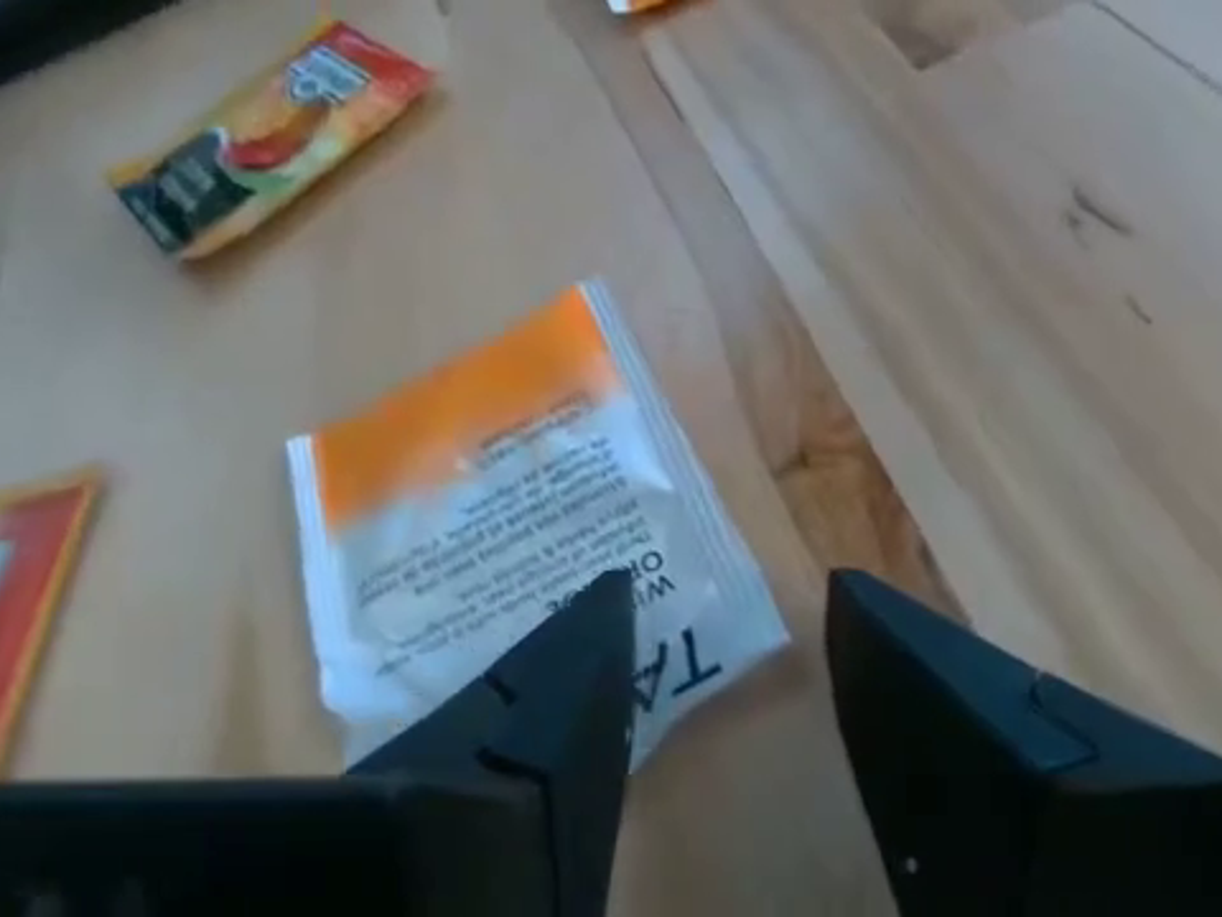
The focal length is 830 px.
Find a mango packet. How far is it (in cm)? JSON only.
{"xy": [202, 192], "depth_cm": 17.9}
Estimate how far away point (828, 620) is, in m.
0.102
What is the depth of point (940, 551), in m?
0.101
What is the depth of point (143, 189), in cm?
18.5
